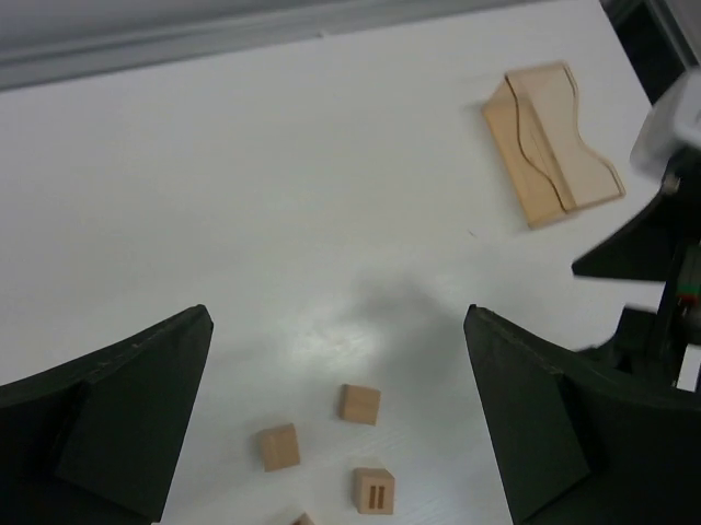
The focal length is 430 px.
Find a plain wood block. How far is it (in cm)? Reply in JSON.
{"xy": [374, 487], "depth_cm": 36.1}
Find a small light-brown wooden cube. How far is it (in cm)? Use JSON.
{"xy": [278, 445], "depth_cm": 35.4}
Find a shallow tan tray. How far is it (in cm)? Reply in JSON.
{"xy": [561, 179], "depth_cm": 49.5}
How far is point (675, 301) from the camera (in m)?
0.168
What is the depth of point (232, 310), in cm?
39.8
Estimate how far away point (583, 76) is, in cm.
53.5
